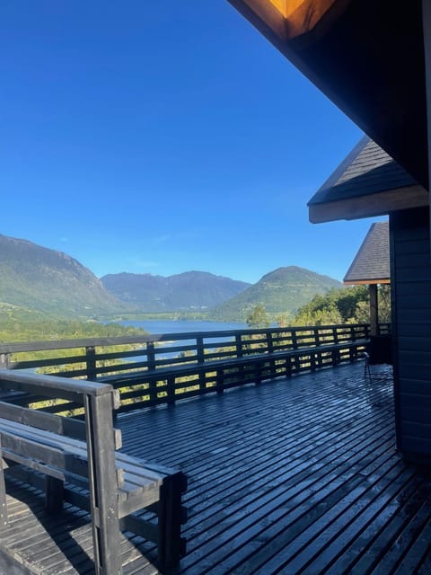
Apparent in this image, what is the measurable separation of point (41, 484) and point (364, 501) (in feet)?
6.50

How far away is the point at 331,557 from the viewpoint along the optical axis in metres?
1.92

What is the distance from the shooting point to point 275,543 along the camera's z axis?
2.04 m

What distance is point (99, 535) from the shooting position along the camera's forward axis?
5.13 feet

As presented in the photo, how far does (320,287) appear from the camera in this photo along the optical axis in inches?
1578

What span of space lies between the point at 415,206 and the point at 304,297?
36.0 m

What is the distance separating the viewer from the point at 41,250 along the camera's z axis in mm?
61781

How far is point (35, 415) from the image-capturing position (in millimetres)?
1843

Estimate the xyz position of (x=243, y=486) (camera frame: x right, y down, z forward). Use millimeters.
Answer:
(196, 1376, 2709)

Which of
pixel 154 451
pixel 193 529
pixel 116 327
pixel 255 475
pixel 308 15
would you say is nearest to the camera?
pixel 308 15

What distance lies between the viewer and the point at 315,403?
5188 millimetres

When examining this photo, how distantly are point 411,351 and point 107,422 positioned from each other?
2.62 m

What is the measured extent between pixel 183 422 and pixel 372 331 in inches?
287

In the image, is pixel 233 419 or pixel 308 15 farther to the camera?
pixel 233 419

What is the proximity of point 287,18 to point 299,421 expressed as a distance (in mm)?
3962

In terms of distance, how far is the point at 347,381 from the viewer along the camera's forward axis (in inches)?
271

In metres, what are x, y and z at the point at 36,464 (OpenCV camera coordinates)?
(-0.88, 0.87, 1.93)

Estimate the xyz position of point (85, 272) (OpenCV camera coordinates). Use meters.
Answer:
(-22.68, -2.59, 68.44)

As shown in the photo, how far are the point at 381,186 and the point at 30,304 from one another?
1375 inches

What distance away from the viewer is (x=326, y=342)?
9352 millimetres

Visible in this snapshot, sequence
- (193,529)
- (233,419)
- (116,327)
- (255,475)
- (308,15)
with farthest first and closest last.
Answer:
(116,327), (233,419), (255,475), (193,529), (308,15)

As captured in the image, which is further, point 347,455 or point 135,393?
point 135,393
